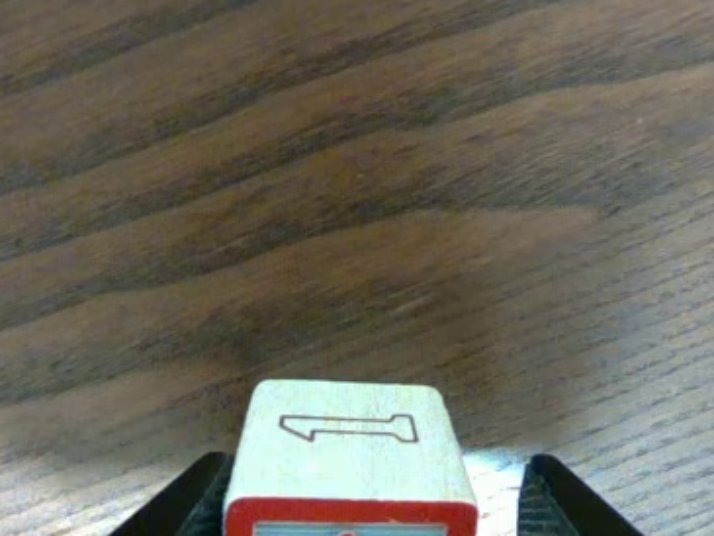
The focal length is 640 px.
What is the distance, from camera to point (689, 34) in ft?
0.30

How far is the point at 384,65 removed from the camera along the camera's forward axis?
9.0 centimetres

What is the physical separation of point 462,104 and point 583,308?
0.04 meters

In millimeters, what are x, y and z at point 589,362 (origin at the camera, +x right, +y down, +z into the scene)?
(38, 16, 104)

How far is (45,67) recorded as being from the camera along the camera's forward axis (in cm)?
8.9

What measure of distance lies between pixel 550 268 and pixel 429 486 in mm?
41

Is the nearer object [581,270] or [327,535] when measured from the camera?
[327,535]

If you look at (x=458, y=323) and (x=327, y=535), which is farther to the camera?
(x=458, y=323)

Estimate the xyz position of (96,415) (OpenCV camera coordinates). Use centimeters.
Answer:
(-4.2, 2.4, 10.3)

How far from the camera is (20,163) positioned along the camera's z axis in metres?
0.09

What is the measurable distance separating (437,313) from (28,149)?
0.07 metres

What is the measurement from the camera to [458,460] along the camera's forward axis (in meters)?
0.08

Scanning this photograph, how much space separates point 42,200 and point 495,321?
0.233 ft

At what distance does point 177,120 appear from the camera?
0.299 feet

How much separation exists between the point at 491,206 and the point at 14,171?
70mm

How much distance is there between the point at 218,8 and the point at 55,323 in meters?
0.05

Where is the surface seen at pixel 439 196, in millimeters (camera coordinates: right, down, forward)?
(12, -11, 95)

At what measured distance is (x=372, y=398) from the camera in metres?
0.10

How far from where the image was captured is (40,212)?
0.309 feet

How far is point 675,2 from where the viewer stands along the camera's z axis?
0.293 ft

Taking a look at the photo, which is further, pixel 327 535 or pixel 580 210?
pixel 580 210
